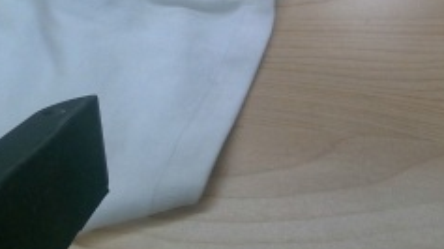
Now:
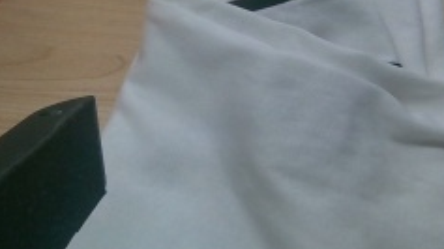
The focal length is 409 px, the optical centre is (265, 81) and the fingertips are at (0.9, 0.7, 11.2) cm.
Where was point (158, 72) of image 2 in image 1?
out of view
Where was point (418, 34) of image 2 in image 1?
out of view
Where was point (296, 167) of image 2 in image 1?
[73, 8]
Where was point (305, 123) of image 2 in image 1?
out of view
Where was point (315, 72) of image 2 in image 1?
out of view
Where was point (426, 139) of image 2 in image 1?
[171, 1]
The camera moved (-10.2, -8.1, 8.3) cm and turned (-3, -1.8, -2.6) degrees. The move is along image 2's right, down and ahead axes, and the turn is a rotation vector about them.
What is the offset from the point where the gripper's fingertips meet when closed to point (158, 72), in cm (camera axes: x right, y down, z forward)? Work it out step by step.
In image 1: out of view, so can't triangulate
Depth ≈ 15.7 cm
Right of the camera = (x - centre x) · depth / focal length = (158 - 265) · 15.7 / 409 = -4.1 cm
Down from the camera = (y - centre y) · depth / focal length = (72 - 81) · 15.7 / 409 = -0.3 cm
Offset = (right, down, depth) - fingertips = (-4.1, -0.3, 15.7) - (0.9, 0.7, 11.2) = (-5.0, -1.0, 4.5) cm
Between the fingers? no
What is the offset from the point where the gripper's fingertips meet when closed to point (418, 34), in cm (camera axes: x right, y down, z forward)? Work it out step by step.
In image 1: out of view, so can't triangulate
Depth ≈ 16.6 cm
Right of the camera = (x - centre x) · depth / focal length = (418 - 265) · 16.6 / 409 = 6.2 cm
Down from the camera = (y - centre y) · depth / focal length = (34 - 81) · 16.6 / 409 = -1.9 cm
Offset = (right, down, depth) - fingertips = (6.2, -1.9, 16.6) - (0.9, 0.7, 11.2) = (5.3, -2.6, 5.4) cm
Between the fingers? no
